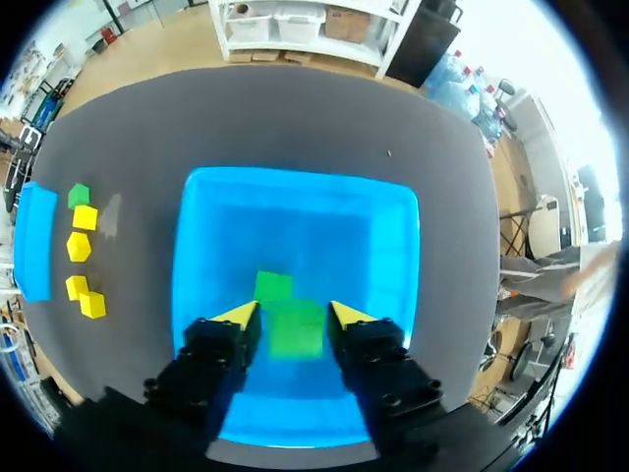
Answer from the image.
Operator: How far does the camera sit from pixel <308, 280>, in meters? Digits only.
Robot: 0.19
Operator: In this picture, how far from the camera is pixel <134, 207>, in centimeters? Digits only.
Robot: 19
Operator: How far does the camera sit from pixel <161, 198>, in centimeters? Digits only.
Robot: 20
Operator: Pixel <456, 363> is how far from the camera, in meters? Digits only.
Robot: 0.19
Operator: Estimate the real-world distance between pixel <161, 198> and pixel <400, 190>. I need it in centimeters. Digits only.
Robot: 24
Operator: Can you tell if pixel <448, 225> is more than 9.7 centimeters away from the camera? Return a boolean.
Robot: True
